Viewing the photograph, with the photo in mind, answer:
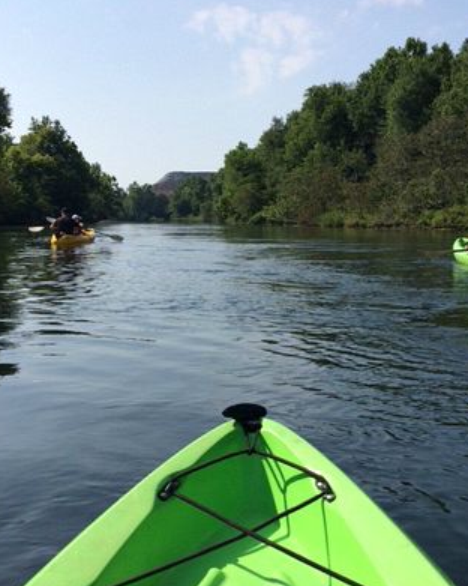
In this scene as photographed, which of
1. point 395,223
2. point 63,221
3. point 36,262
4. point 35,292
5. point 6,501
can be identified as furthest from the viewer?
point 395,223

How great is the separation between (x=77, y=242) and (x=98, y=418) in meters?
27.7

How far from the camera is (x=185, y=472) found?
4.13 m

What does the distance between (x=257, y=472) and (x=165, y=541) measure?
93 cm

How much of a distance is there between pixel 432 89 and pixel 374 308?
202 ft

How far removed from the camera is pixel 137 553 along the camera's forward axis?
11.4ft

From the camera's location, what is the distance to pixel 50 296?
17022 mm

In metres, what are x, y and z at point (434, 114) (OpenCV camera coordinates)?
(17.77, -15.76, 61.67)

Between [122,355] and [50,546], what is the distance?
5943mm

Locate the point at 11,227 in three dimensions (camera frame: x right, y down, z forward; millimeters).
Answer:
(-21525, -6301, 68074)

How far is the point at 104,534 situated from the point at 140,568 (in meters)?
0.28

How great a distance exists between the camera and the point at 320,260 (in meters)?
27.3

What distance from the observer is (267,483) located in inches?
175

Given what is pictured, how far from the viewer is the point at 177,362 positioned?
9890 mm

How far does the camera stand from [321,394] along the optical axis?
26.8 ft

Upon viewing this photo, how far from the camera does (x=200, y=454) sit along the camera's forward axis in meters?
4.40

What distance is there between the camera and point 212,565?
12.1 feet

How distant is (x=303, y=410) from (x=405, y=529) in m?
2.84

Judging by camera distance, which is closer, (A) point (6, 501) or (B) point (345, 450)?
(A) point (6, 501)

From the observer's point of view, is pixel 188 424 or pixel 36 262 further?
pixel 36 262

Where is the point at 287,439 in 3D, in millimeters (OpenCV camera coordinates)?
(355, 974, 4638)

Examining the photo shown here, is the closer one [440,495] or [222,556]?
[222,556]

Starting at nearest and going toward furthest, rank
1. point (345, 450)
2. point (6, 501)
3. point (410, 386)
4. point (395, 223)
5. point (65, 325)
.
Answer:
1. point (6, 501)
2. point (345, 450)
3. point (410, 386)
4. point (65, 325)
5. point (395, 223)
